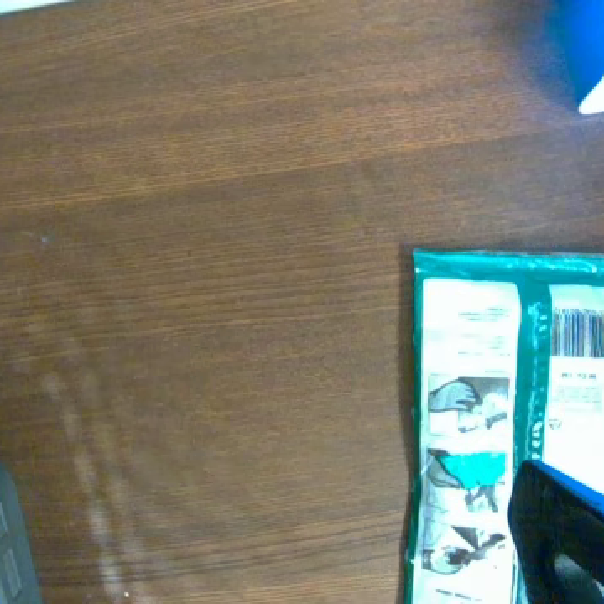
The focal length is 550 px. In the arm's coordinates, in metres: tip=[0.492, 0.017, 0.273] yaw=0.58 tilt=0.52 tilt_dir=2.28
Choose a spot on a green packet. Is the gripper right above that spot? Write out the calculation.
Green packet: pixel (520, 312)
Spot straight below the gripper: (273, 378)
Error right in the picture ≈ 0.158 m
Error up in the picture ≈ 0.046 m
Picture right, in the arm's axes = (cos(yaw), sin(yaw)) = (cos(0.58), sin(0.58)) = (0.836, 0.548)
Picture up, in the arm's axes = (-sin(yaw), cos(yaw)) = (-0.548, 0.836)
Move = error right × picture right + error up × picture up = 0.158 × (0.836, 0.548) + 0.046 × (-0.548, 0.836) = (0.107, 0.125) m
Goal = tip + move = (0.492, 0.017) + (0.107, 0.125) = (0.599, 0.142) m
Length of the move = √(0.107² + 0.125²) = 0.165 m
Lined up (within 0.02 m)? 0.165 ≥ 0.02, so no
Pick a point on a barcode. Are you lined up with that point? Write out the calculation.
Barcode: pixel (576, 324)
Spot straight below the gripper: (273, 378)
Error right in the picture ≈ 0.194 m
Error up in the picture ≈ 0.038 m
Picture right, in the arm's axes = (cos(yaw), sin(yaw)) = (cos(0.58), sin(0.58)) = (0.836, 0.548)
Picture up, in the arm's axes = (-sin(yaw), cos(yaw)) = (-0.548, 0.836)
Move = error right × picture right + error up × picture up = 0.194 × (0.836, 0.548) + 0.038 × (-0.548, 0.836) = (0.141, 0.138) m
Goal = tip + move = (0.492, 0.017) + (0.141, 0.138) = (0.633, 0.155) m
Length of the move = √(0.141² + 0.138²) = 0.197 m
Lined up (within 0.02 m)? 0.197 ≥ 0.02, so no
